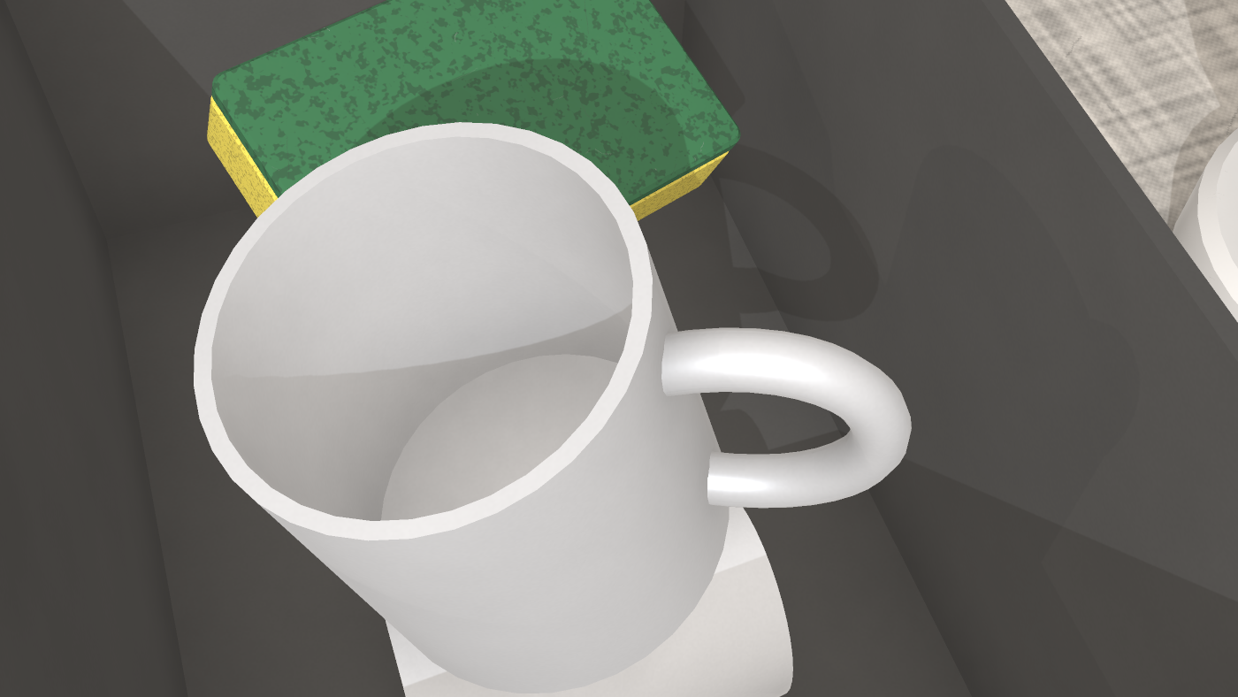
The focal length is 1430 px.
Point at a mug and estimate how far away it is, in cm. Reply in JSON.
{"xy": [474, 372], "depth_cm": 30.2}
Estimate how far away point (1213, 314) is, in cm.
23.3
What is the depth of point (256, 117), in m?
0.309
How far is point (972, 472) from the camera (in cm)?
33.4
